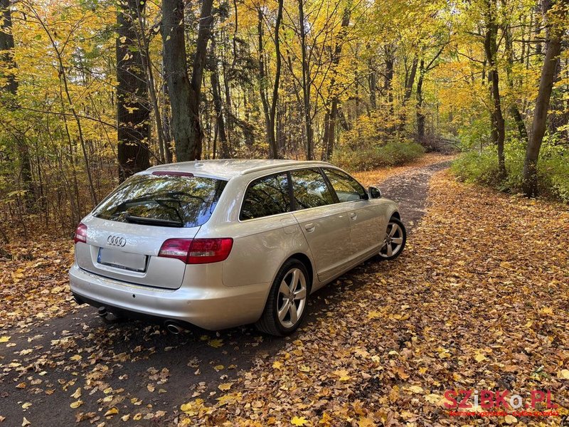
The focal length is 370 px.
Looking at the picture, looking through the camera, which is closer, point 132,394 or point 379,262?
point 132,394

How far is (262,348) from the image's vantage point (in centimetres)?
349

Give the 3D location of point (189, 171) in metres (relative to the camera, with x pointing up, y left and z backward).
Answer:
(0.41, 0.93, -3.57)

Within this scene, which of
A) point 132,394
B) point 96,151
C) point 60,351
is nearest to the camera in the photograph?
point 132,394

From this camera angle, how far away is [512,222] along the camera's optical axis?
8.30 m

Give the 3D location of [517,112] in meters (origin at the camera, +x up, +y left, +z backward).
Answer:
(4.00, -9.26, -14.52)

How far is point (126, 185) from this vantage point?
3771 mm

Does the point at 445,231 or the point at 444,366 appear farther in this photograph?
the point at 445,231

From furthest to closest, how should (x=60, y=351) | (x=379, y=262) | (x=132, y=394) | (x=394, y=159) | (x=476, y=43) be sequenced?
(x=394, y=159) → (x=476, y=43) → (x=379, y=262) → (x=60, y=351) → (x=132, y=394)

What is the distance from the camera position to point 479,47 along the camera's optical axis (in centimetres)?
1420

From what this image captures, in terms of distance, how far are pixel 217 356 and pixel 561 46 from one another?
38.5ft

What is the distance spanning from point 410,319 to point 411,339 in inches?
18.8

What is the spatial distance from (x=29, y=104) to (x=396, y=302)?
7847 millimetres

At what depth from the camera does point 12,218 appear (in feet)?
28.3

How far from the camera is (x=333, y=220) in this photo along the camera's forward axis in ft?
14.3

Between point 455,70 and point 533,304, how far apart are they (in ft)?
49.0

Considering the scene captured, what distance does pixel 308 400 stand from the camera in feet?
9.17

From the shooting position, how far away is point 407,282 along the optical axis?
5.14 m

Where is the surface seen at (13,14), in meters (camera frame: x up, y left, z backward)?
(4.01, 5.47, -7.36)

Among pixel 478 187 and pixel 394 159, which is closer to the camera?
pixel 478 187

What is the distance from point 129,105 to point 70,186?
7.97 ft

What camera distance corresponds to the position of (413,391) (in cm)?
287

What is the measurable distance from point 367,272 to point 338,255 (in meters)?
1.28
